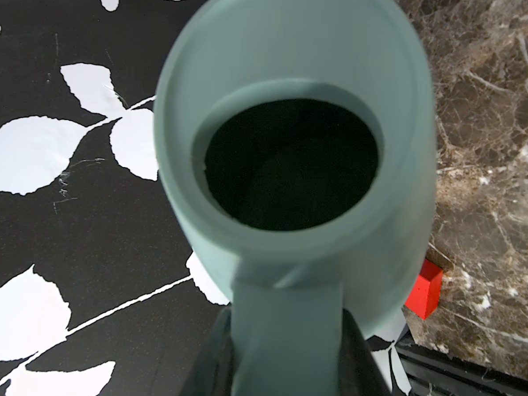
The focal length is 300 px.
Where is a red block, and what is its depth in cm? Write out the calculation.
Position in the image: (424, 297)
Endpoints: (417, 314), (438, 266)
Size in the image = sqrt((438 - 417)^2 + (314 - 266)^2) = 52 px
Real size ≈ 6.1 cm
Depth = focal length * real size / size in the image = 300 * 6.1 / 52 = 35.2 cm
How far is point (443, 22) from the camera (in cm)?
26.6
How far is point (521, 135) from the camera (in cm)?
24.1
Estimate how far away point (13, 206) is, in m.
0.317
